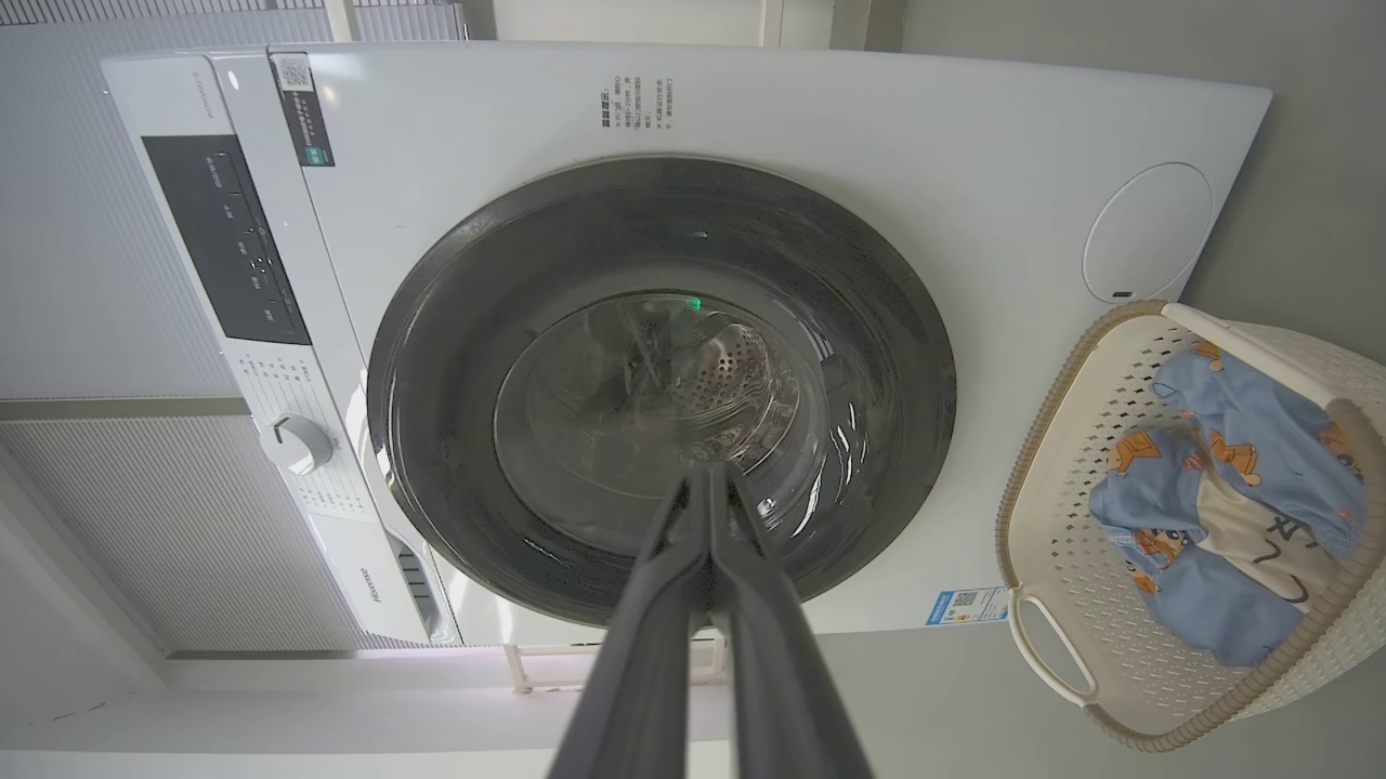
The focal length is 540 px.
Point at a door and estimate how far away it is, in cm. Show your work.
Location: (455, 324)
Edges: (371, 423), (949, 347)
Size in pixels = √((949 - 371)² + (423 - 347)²) = 583 px
Actual size ≈ 45.1 cm
Distance from the camera = focal length · actual size / size in pixels = 540 · 45.1 / 583 = 41.8 cm
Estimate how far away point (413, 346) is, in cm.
38.4
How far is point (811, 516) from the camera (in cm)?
52.4
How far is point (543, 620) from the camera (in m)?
0.611
